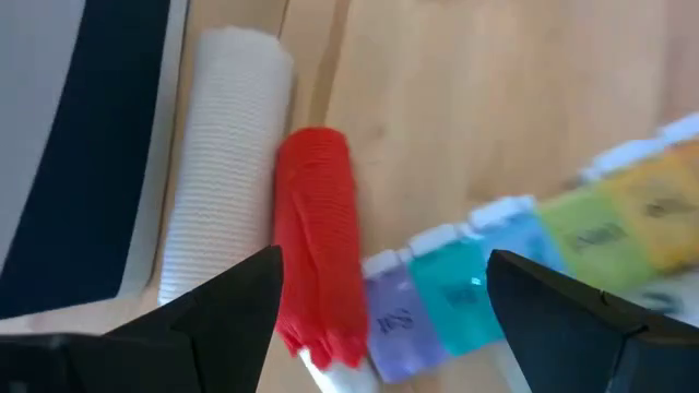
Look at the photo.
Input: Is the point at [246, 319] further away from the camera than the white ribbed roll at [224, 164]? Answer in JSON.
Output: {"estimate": false}
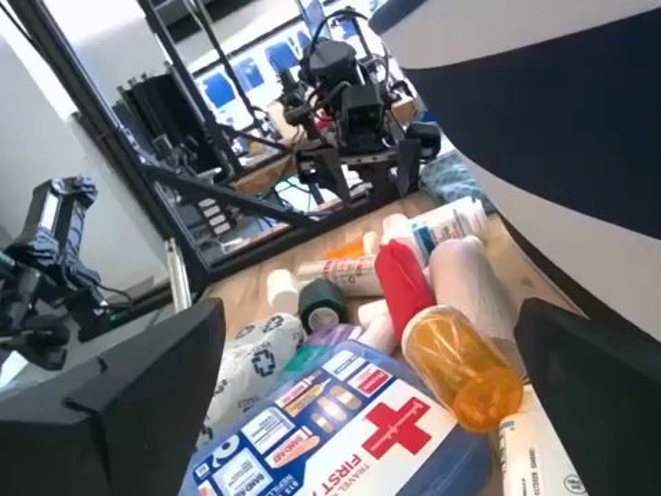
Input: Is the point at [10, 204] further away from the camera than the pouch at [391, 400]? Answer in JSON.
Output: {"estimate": true}
